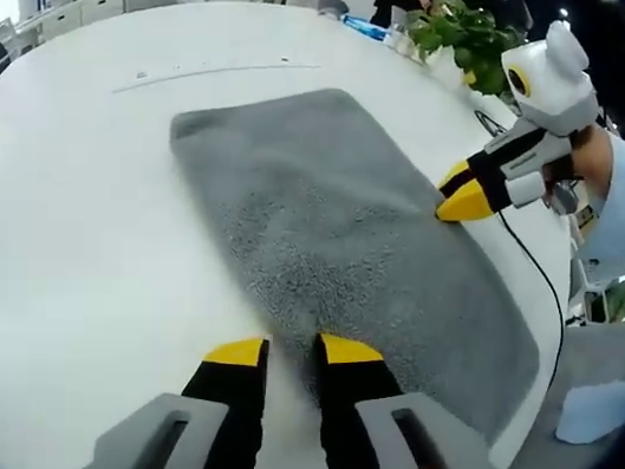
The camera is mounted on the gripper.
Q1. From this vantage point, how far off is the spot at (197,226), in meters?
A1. 0.14 meters

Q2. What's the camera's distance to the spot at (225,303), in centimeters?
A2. 13 centimeters

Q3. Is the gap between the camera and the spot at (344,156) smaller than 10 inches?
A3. Yes

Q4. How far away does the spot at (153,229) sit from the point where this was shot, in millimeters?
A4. 132 millimeters

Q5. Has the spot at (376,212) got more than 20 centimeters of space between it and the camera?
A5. No

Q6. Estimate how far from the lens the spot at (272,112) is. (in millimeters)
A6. 185 millimeters

